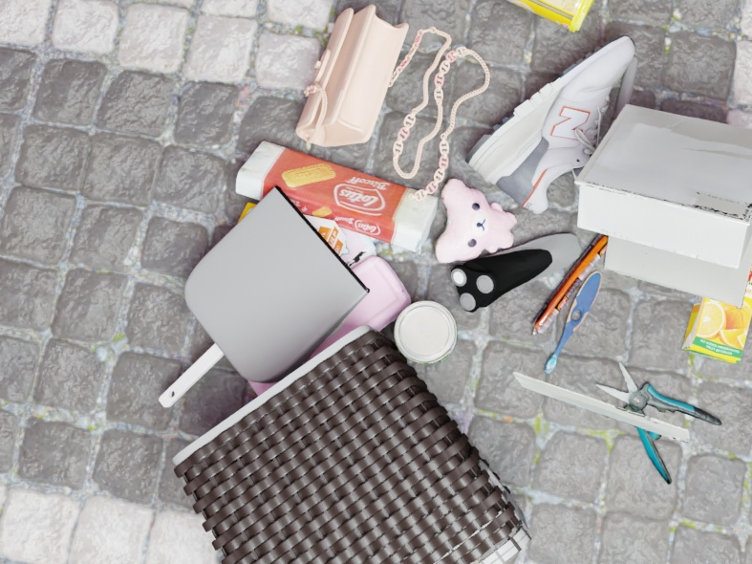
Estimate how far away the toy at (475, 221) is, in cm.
102.1
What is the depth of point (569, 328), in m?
1.014
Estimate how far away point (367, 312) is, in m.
0.972
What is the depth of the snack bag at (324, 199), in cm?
101.2
